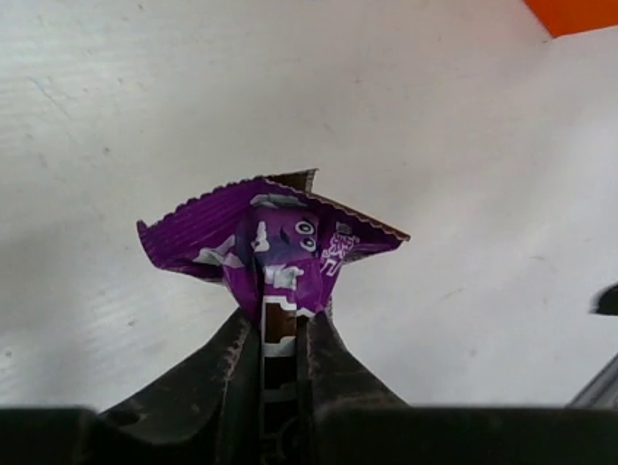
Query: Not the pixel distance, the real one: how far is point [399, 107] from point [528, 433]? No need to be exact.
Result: 31 centimeters.
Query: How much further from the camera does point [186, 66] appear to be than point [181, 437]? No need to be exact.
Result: 18 centimeters.
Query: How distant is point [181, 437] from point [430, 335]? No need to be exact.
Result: 31 centimeters.
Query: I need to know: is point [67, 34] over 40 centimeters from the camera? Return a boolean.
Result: False
